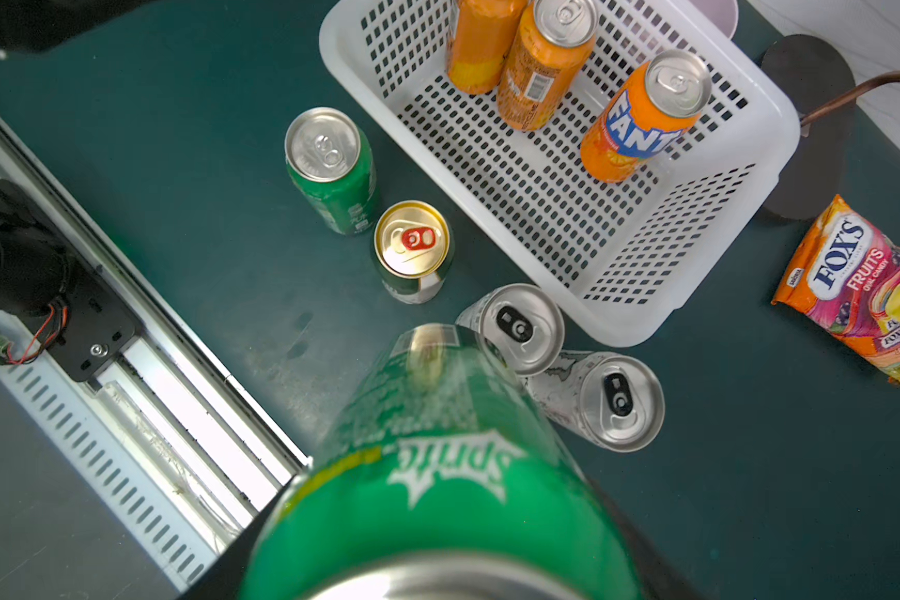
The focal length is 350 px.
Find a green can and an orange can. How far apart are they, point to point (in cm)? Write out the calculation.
Green can: pixel (327, 148), depth ≈ 25.9 cm
Orange can: pixel (657, 103), depth ≈ 27.6 cm
Difference across the image ≈ 26.1 cm
Depth difference = 27.6 - 25.9 = 1.7 cm
Straight-line distance = √(difference across the image² + depth difference²) = √(26.1² + 1.7²) = 26.2 cm
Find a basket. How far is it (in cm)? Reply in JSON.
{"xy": [620, 247], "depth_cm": 37.8}
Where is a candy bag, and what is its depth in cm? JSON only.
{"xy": [843, 269], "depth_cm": 36.9}
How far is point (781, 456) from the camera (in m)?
0.371
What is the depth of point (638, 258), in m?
0.342
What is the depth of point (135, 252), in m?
0.354
